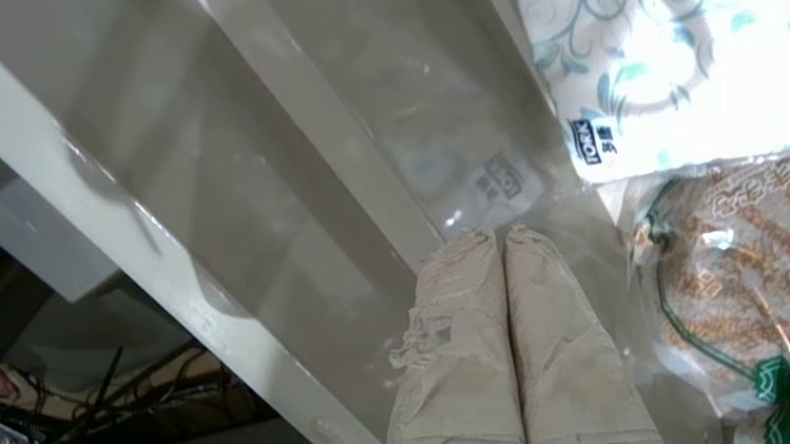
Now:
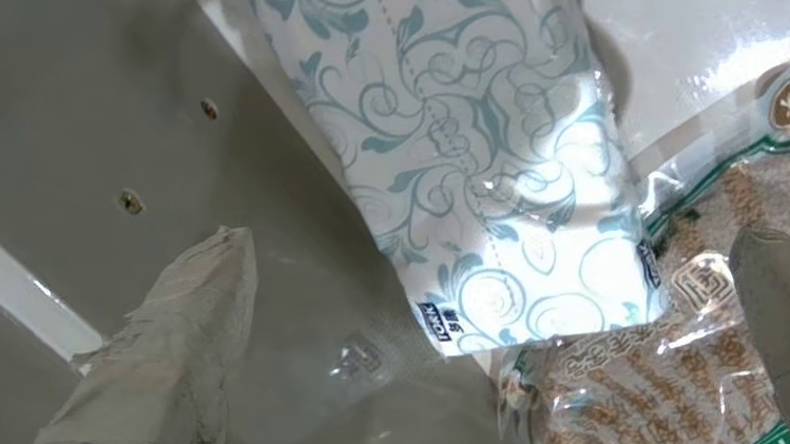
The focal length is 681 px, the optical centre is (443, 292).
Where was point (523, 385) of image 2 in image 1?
[654, 234]
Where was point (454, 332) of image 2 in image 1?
[606, 153]
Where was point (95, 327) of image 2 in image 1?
[302, 50]
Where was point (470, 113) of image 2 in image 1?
out of view
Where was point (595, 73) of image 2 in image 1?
out of view
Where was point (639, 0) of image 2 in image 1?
out of view
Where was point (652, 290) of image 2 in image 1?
out of view
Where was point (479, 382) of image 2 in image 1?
[609, 228]
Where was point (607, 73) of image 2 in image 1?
out of view
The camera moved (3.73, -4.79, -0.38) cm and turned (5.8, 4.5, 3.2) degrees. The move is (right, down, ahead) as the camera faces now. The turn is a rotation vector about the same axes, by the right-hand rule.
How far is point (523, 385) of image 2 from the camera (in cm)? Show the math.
In image 1: (654, 234)
Lens distortion: small
With the camera's turn undone = (654, 234) rotated by (-5.8, -4.5, -3.2) degrees = (594, 294)
Shift in y = 294 - 385 = -91 px
Pixels from centre = 294 - 292 = 2 px
Depth = (focal length × move down - pixels from centre × move ahead) / shift = (681 × (-4.79) - 2 × (-0.38)) / (-91) = (-3261.99 - (-0.76)) / (-91) = -3261.23 / (-91) = 35.8 cm
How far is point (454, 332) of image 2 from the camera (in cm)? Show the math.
In image 1: (606, 153)
Lens distortion: small
With the camera's turn undone = (606, 153) rotated by (-5.8, -4.5, -3.2) degrees = (542, 218)
Shift in y = 218 - 332 = -114 px
Pixels from centre = 218 - 292 = -74 px
Depth = (focal length × move down - pixels from centre × move ahead) / shift = (681 × (-4.79) - (-74) × (-0.38)) / (-114) = (-3261.99 - 28.12) / (-114) = -3290.11 / (-114) = 28.9 cm
